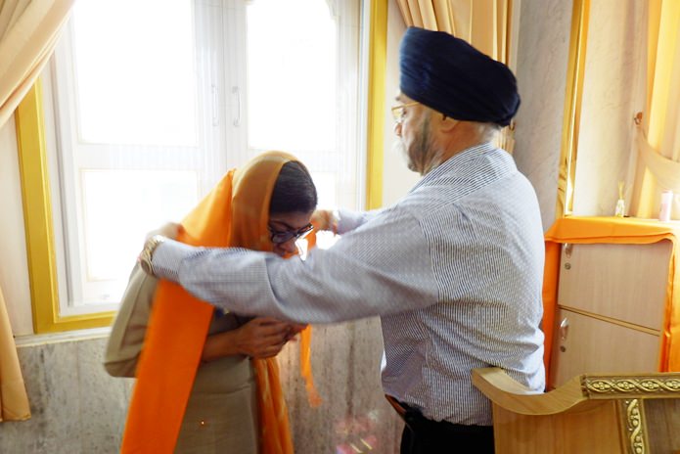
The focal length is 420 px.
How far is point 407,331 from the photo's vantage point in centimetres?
95

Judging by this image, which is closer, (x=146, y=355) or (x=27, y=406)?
(x=146, y=355)

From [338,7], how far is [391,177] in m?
0.81

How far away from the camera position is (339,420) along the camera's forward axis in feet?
6.59

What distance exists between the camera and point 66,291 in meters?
1.57

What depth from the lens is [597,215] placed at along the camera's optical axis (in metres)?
2.21

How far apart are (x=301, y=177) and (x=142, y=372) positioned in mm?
546

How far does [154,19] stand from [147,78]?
23 centimetres

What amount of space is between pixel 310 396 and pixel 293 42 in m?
1.46

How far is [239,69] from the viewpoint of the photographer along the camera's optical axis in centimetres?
176

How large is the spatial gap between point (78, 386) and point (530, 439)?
57.8 inches

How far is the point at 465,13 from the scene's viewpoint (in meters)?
1.90

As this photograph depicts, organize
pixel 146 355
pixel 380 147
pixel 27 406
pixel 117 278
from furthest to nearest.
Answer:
pixel 380 147 > pixel 117 278 > pixel 27 406 > pixel 146 355

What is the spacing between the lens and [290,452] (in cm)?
118

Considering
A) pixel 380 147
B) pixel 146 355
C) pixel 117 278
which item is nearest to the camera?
pixel 146 355

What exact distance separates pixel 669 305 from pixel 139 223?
6.76 ft

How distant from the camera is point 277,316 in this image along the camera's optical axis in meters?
0.79

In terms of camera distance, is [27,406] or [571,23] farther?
[571,23]

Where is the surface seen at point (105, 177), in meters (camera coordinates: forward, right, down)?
(1.60, -0.89, -0.19)

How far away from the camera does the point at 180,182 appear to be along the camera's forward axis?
5.64 feet

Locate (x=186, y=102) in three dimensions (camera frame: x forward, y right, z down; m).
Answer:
(1.70, -0.62, -0.50)

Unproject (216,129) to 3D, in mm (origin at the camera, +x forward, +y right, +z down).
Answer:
(1762, -513, -405)
